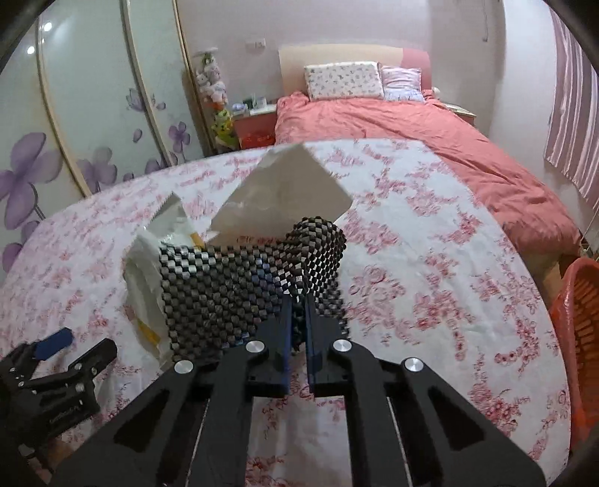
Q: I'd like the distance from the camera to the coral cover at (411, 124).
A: Maybe 1187 millimetres.
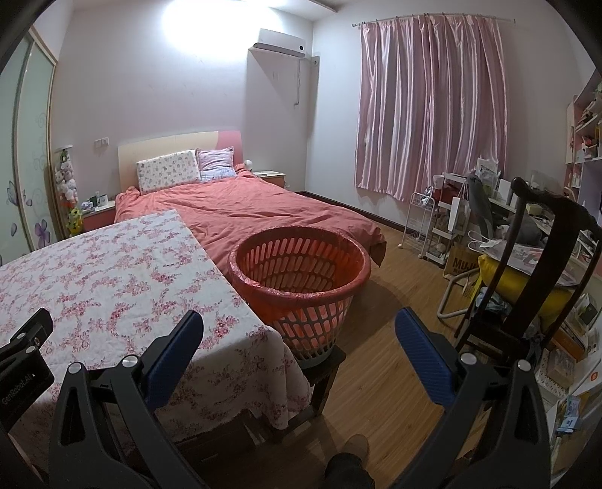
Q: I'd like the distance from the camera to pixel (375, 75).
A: Maybe 2049 millimetres.
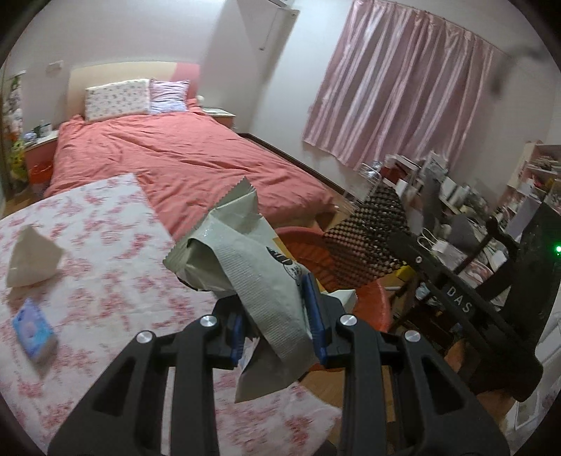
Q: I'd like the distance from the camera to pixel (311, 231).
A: Maybe 436 millimetres.
